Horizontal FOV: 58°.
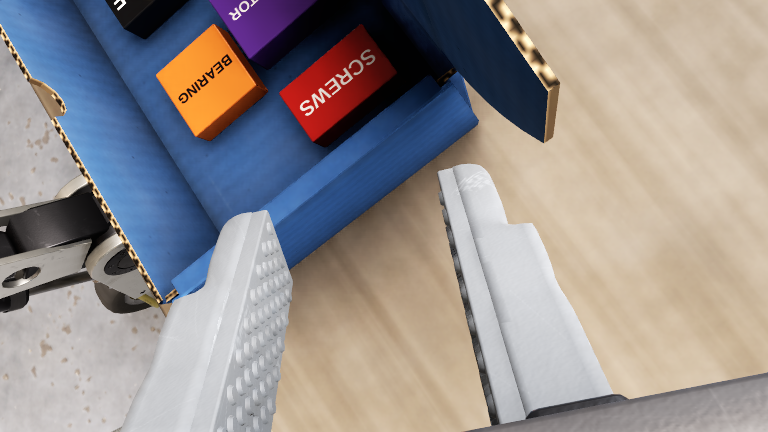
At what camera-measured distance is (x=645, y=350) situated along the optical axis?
28.5cm

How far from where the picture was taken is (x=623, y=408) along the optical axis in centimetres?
6.3

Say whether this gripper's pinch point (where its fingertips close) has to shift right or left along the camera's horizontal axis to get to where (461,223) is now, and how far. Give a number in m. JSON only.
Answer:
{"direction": "right", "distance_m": 0.019}

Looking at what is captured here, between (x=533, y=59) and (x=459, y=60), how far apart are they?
0.086 metres

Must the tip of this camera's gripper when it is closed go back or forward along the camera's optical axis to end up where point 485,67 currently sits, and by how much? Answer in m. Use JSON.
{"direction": "forward", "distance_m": 0.028}

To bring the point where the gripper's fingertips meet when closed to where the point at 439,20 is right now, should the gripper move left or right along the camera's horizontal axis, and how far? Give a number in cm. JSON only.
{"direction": "right", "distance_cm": 2.1}

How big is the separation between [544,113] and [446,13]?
0.046 m

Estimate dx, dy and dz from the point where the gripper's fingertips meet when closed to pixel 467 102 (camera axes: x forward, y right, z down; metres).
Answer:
(0.132, 0.039, -0.050)

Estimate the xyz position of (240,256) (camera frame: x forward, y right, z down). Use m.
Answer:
(0.133, -0.028, 0.008)

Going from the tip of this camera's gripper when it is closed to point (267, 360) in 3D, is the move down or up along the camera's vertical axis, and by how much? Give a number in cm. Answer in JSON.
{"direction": "down", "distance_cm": 2.3}

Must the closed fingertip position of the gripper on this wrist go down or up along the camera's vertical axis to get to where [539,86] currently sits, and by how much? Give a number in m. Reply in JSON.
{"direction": "up", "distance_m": 0.029}

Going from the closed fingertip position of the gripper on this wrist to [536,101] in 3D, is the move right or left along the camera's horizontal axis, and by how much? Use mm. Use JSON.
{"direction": "right", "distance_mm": 38}

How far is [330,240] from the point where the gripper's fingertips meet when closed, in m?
0.176

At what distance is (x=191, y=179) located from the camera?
13.67 inches

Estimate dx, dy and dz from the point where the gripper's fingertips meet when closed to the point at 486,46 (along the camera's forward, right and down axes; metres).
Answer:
(0.008, 0.029, -0.042)

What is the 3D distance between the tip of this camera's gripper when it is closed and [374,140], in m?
0.102

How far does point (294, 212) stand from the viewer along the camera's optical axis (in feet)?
0.849

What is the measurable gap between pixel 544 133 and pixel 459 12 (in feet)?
0.116

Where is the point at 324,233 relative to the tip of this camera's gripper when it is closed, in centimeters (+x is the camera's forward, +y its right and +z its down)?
(15.7, -2.2, 0.5)

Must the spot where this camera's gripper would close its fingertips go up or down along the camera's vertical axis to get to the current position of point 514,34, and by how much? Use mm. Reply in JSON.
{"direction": "up", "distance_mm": 38}
